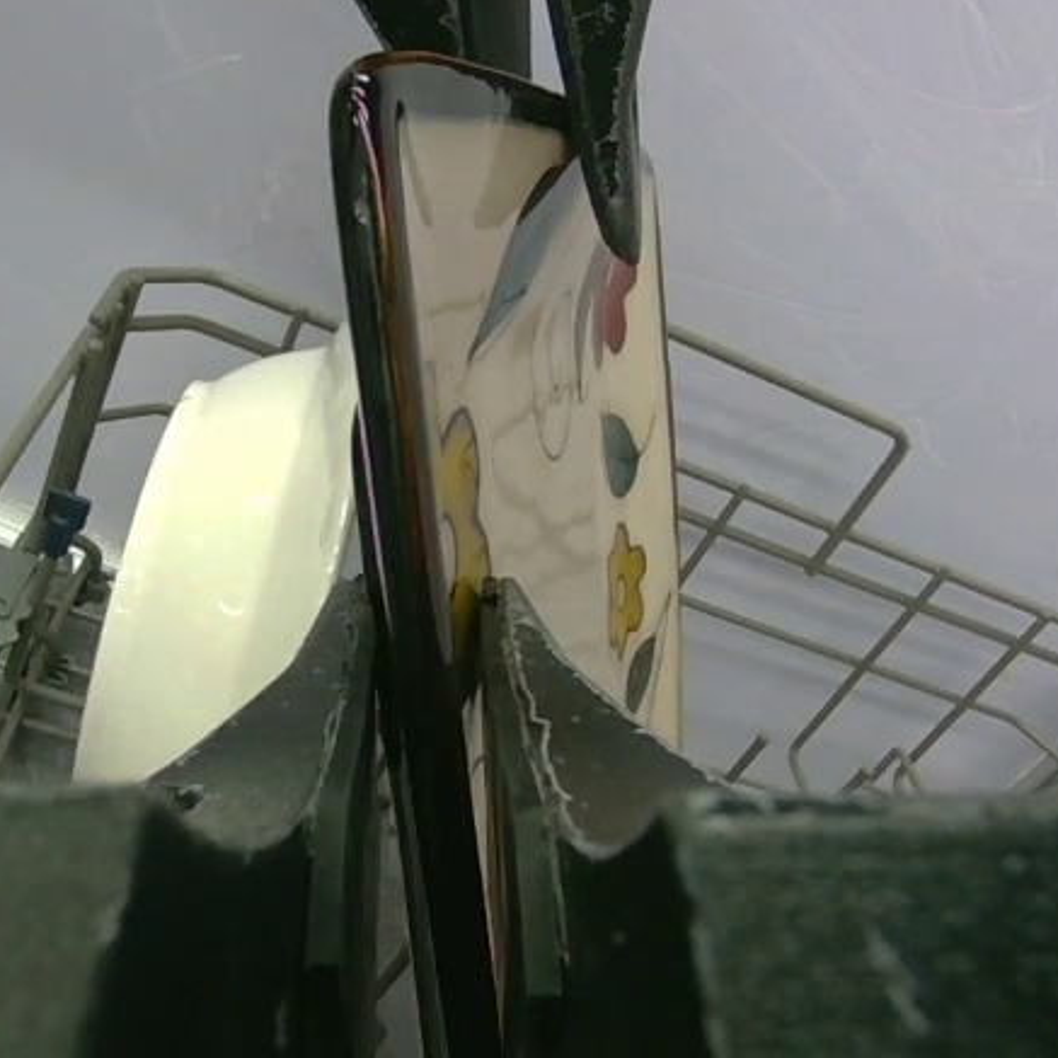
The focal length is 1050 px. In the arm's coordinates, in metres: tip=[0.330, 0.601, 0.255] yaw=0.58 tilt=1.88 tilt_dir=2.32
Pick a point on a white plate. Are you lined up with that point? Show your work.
White plate: at (238, 536)
Spot straight below the gripper: (438, 598)
Error right in the image ≈ -0.024 m
Error up in the image ≈ 0.055 m
Image right, in the arm's axes = (cos(yaw), sin(yaw)) = (cos(0.58), sin(0.58)) = (0.836, 0.548)
Image up, in the arm's axes = (-sin(yaw), cos(yaw)) = (-0.548, 0.836)
Move = error right × image right + error up × image up = -0.024 × (0.836, 0.548) + 0.055 × (-0.548, 0.836) = (-0.050, 0.033) m
Goal = tip + move = (0.330, 0.601) + (-0.050, 0.033) = (0.280, 0.634) m
Distance to move = √((-0.050)² + 0.033²) = 0.060 m
Lined up (within 0.02 m)? 0.060 ≥ 0.02, so no
